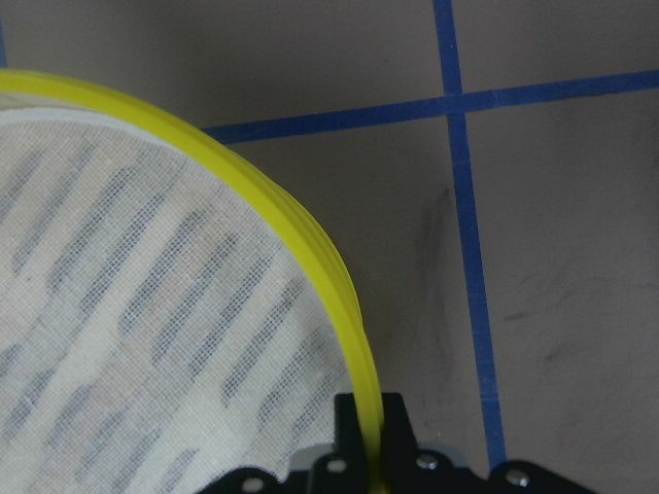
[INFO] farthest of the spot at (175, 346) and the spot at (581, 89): the spot at (581, 89)
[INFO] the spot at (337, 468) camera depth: 11.1 cm
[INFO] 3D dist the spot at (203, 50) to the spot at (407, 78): 11.0 cm
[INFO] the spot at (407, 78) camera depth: 25.6 cm
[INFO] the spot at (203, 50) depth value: 25.5 cm
